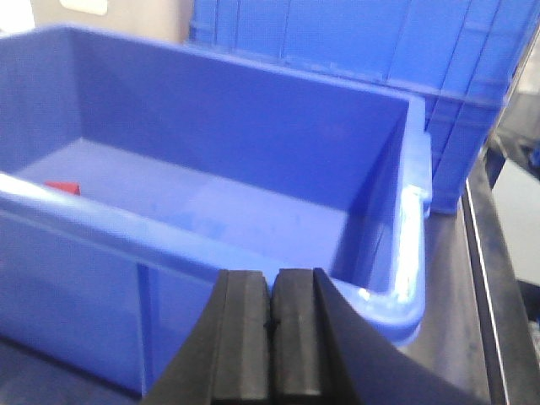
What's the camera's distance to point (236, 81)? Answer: Close to 51.6 cm.
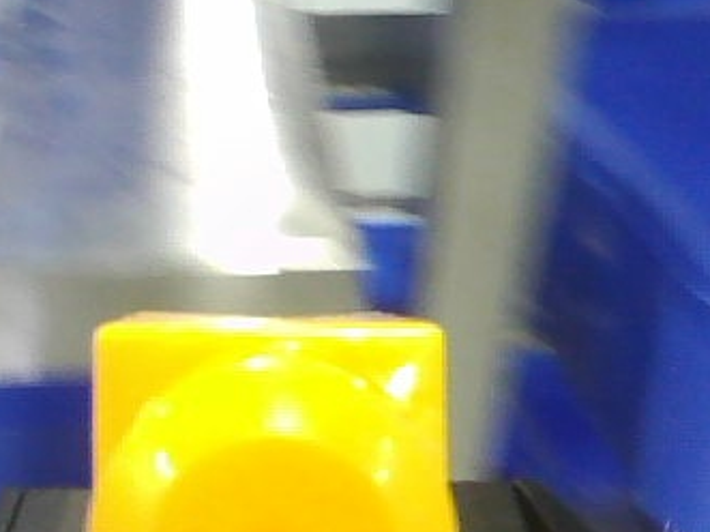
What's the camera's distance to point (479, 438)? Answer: Close to 49.5 cm.
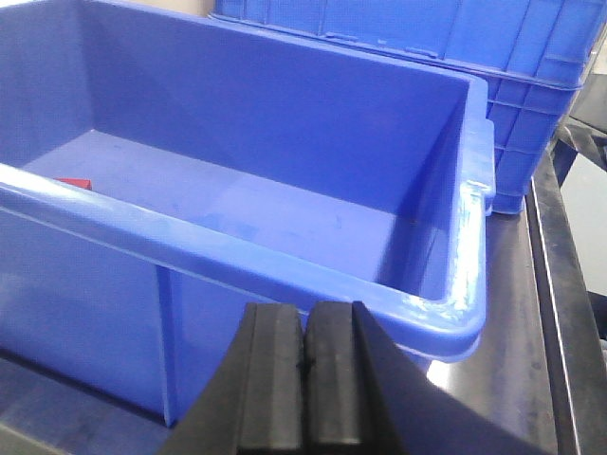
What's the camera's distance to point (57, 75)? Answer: Close to 54.7 cm.
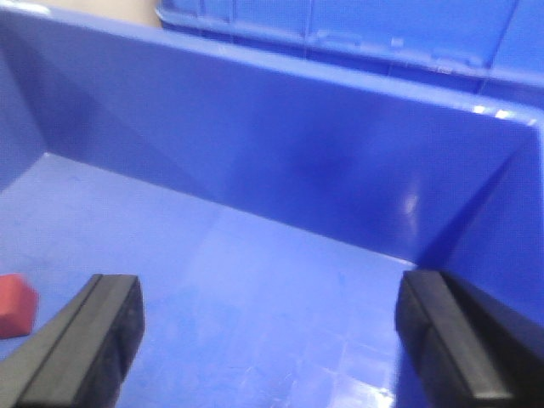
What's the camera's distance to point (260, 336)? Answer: Close to 35.0 cm.
